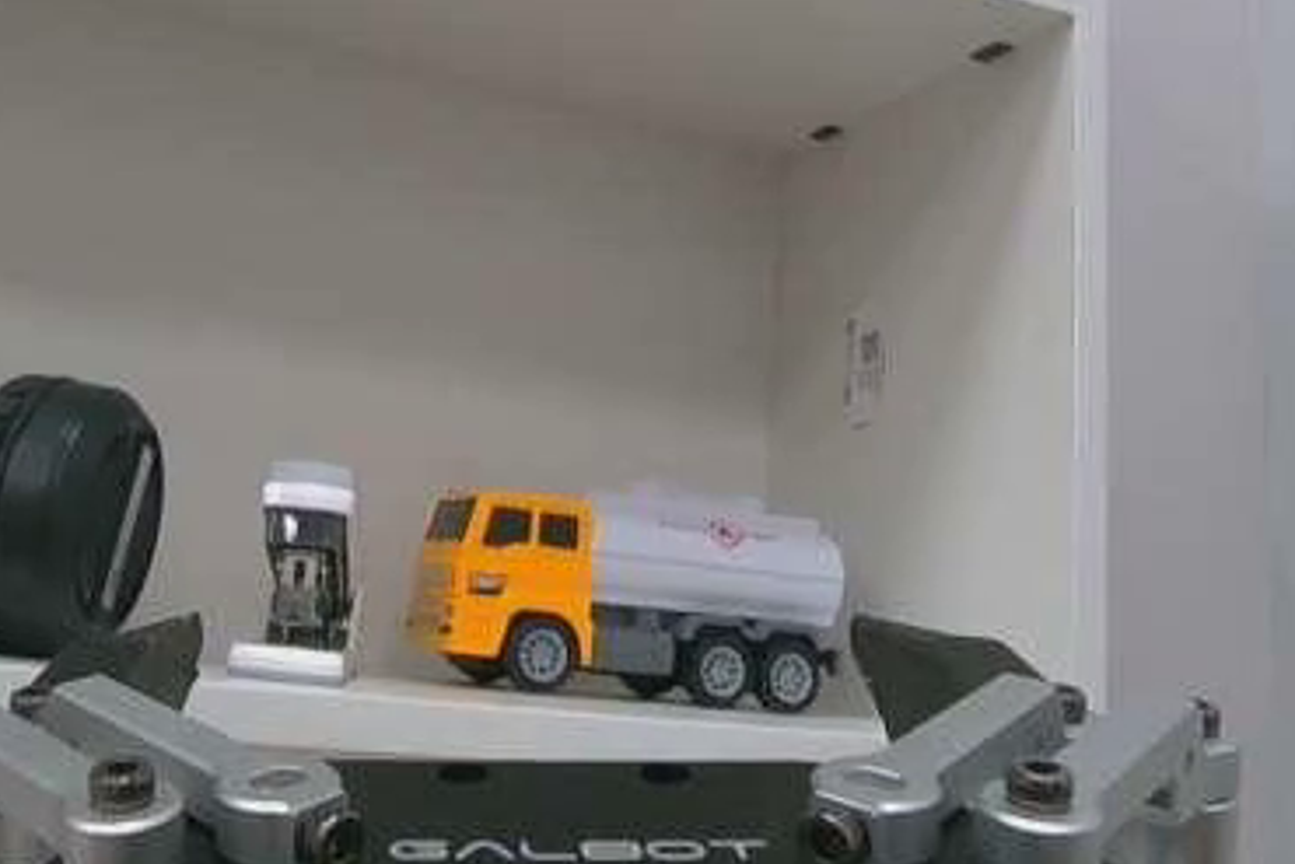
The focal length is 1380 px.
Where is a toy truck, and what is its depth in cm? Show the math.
Location: (656, 589)
Opposite edges: (418, 577), (843, 612)
Size in pixels = sqrt((843 - 418)^2 + (612 - 577)^2) = 426 px
Actual size: about 19.9 cm
Distance from the camera = focal length * actual size / size in pixels = 1380 * 19.9 / 426 = 64.5 cm
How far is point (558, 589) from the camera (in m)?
0.59
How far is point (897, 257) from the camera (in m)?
0.71
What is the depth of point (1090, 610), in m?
0.57
